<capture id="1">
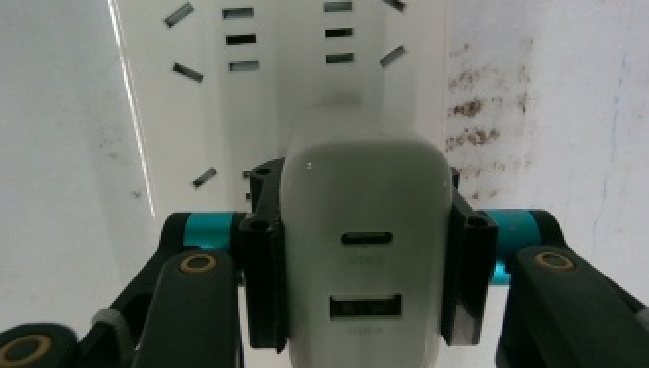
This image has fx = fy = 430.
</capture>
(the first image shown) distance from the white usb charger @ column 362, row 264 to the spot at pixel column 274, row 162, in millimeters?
46
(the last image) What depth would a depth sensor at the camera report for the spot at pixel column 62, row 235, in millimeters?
143
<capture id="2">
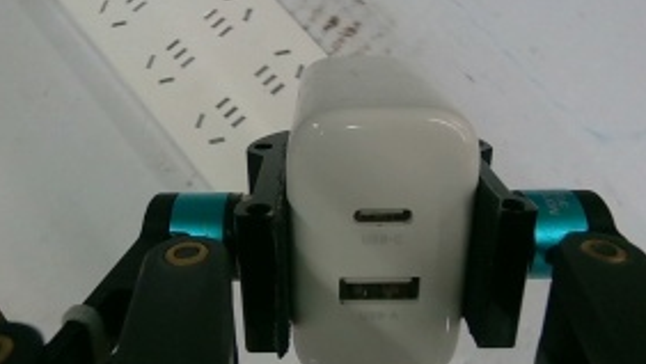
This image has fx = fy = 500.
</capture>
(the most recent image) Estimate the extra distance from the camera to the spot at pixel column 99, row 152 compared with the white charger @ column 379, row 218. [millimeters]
187
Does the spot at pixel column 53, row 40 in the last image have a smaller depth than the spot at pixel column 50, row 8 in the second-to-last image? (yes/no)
no
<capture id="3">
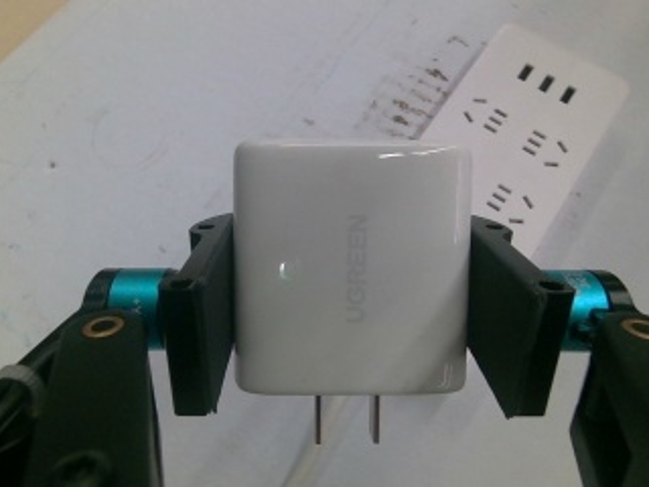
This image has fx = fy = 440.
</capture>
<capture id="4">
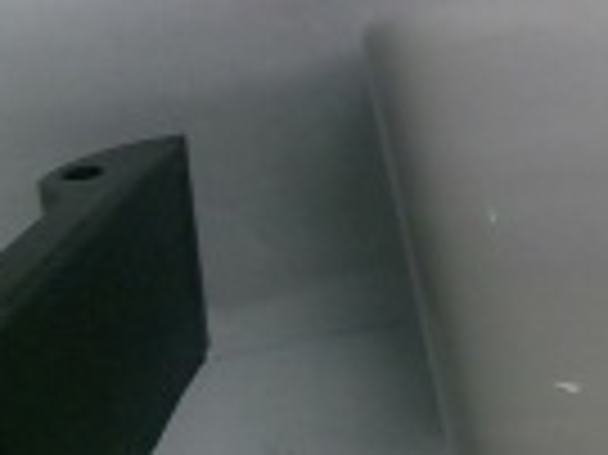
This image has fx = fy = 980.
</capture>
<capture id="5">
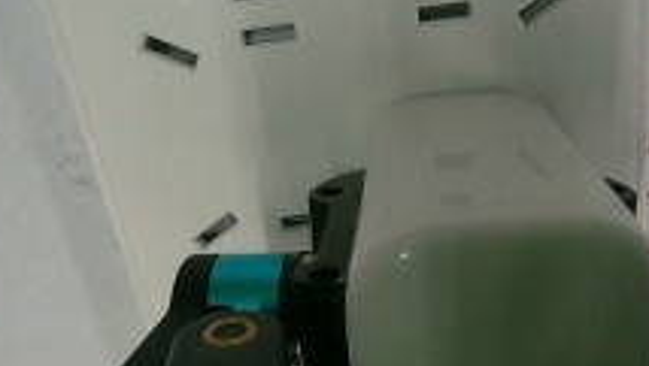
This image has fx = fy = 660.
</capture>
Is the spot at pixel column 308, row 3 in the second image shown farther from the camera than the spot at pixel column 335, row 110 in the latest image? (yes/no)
yes
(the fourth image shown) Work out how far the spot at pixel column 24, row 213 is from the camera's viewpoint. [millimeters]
109
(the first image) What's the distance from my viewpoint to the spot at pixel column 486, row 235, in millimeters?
81
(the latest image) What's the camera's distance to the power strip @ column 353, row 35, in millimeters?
96
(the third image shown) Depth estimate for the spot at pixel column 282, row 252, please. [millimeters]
93
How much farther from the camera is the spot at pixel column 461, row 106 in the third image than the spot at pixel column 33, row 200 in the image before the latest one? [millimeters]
156
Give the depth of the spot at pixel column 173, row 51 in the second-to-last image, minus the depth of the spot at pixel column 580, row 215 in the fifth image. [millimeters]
46
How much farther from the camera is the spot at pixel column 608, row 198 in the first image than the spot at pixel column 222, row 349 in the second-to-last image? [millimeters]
72
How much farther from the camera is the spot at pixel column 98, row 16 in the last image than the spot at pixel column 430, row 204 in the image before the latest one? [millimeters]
21
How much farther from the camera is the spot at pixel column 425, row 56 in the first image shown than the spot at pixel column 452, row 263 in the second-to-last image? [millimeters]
42
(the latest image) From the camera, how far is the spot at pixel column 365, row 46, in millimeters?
97
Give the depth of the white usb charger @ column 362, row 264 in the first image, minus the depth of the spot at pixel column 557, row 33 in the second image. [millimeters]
-195
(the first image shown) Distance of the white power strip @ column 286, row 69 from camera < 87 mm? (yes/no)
no
